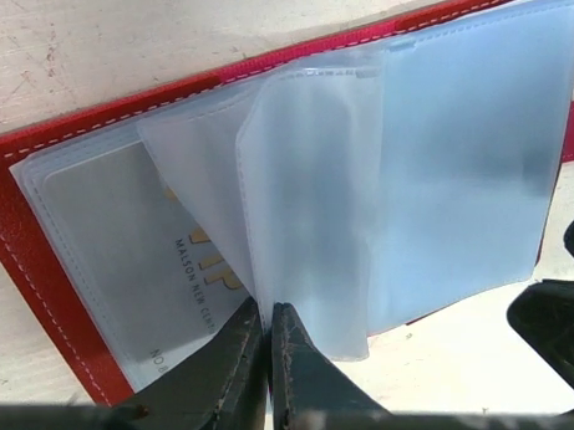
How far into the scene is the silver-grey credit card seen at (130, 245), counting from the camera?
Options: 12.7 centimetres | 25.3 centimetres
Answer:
12.7 centimetres
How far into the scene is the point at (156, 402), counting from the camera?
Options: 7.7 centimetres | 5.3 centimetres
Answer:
7.7 centimetres
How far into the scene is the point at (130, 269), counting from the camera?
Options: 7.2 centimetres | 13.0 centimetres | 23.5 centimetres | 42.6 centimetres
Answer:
13.0 centimetres
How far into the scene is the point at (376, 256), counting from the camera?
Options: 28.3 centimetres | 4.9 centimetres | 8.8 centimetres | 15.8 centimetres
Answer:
15.8 centimetres
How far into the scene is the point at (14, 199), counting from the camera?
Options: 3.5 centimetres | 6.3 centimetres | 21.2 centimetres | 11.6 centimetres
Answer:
11.6 centimetres
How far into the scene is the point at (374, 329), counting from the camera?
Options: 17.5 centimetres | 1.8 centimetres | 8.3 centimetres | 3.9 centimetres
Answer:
17.5 centimetres
